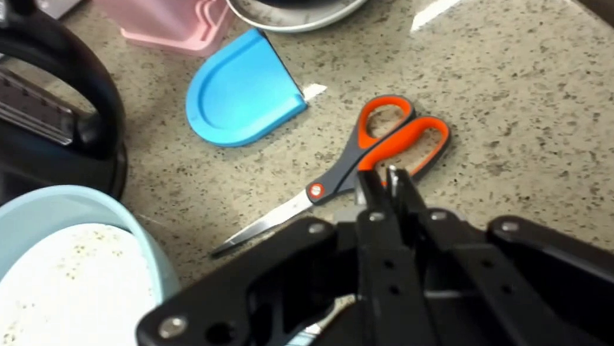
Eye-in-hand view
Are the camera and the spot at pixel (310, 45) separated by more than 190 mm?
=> yes
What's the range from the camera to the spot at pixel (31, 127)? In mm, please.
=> 330 mm
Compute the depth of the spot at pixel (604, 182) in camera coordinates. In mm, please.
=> 281 mm
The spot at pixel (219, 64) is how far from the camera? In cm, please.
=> 41.6 cm
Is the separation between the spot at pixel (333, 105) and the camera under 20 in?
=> yes
